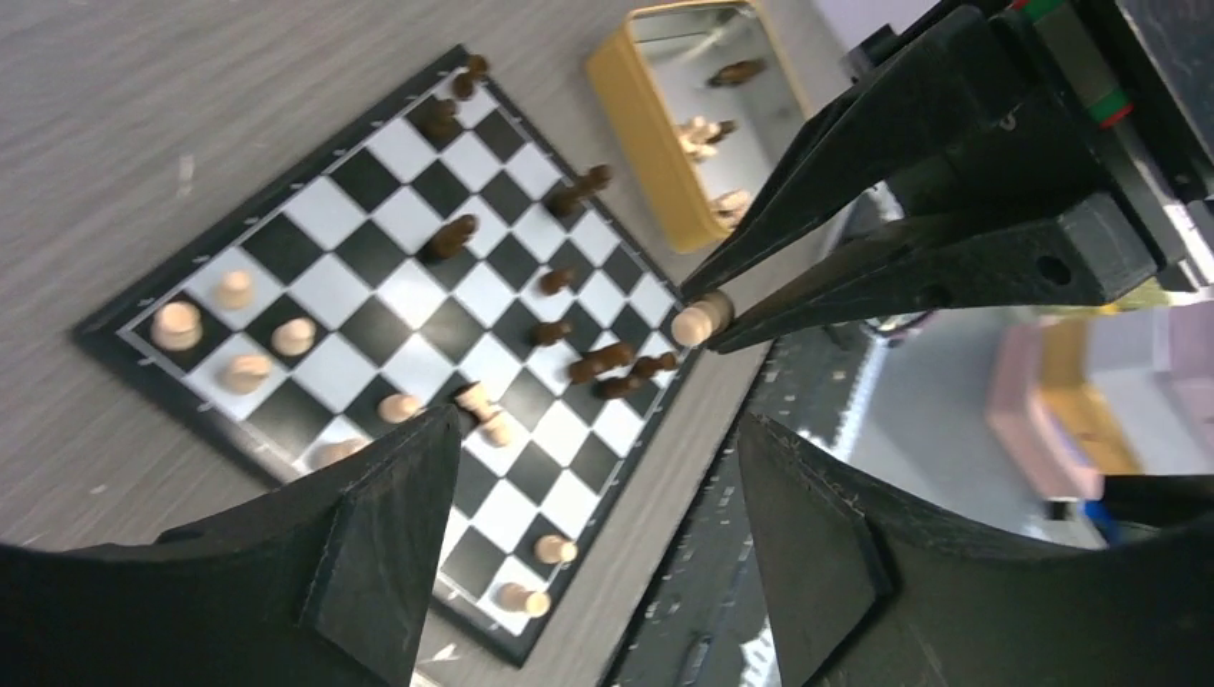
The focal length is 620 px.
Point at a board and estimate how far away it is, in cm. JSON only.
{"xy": [423, 322], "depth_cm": 36.0}
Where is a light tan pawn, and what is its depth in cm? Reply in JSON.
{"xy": [528, 601], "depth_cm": 33.1}
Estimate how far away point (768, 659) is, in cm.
47.8
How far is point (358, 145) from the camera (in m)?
0.36
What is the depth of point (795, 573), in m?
0.10
